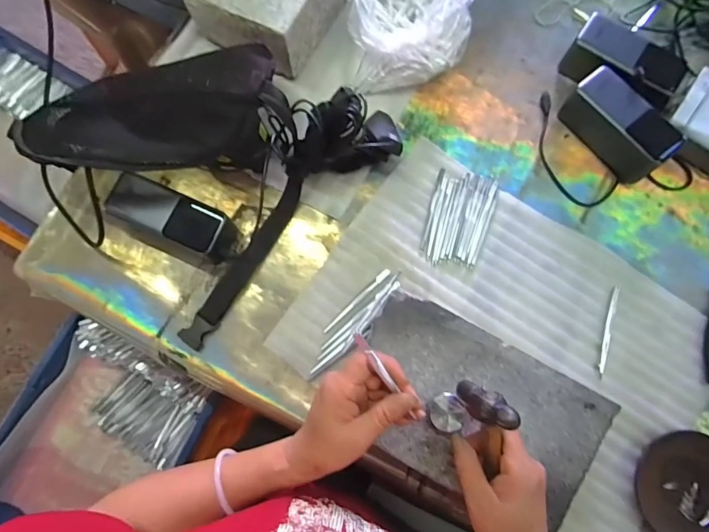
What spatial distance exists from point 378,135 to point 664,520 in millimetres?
504

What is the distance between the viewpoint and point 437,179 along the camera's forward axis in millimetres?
505

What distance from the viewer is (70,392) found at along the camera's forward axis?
72.6 centimetres

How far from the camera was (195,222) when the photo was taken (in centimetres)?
45.0

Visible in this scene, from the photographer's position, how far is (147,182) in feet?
1.491

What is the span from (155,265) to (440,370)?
34.9 centimetres

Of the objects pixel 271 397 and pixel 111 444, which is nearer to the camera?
pixel 271 397

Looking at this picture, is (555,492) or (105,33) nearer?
(555,492)

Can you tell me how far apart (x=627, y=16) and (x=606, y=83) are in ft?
0.557

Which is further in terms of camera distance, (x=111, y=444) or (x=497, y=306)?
(x=111, y=444)

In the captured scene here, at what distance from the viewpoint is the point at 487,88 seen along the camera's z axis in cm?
54.2

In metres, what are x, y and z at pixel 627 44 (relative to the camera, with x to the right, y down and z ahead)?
(0.327, -0.263, 0.498)

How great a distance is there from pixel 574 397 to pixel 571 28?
1.601ft

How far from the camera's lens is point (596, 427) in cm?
38.6

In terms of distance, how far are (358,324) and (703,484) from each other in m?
0.403

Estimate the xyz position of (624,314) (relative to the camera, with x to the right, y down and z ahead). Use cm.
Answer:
(31.3, 5.7, 46.7)

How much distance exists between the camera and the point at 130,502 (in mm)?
361

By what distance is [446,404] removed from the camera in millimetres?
381

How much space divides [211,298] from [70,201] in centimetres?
22.6

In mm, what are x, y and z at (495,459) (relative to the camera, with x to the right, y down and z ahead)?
(120, 164, 337)

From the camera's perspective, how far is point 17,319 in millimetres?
1037

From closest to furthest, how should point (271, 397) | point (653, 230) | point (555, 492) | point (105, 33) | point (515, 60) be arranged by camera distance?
point (555, 492) → point (271, 397) → point (653, 230) → point (515, 60) → point (105, 33)

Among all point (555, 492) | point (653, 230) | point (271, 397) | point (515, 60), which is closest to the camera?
point (555, 492)
